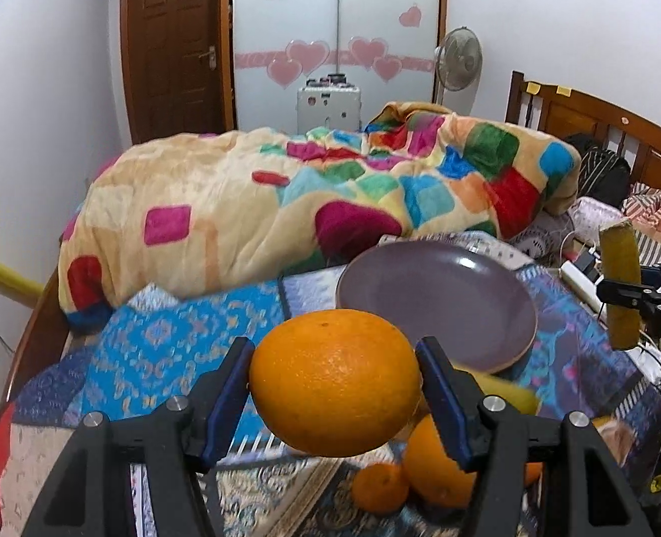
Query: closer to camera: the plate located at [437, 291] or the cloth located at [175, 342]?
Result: cloth
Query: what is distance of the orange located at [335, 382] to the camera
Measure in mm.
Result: 84
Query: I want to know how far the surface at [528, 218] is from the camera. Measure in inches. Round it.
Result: 23
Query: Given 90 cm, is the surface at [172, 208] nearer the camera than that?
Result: yes
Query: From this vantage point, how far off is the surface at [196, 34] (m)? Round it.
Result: 1.74
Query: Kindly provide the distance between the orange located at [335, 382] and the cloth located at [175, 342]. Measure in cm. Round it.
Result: 23
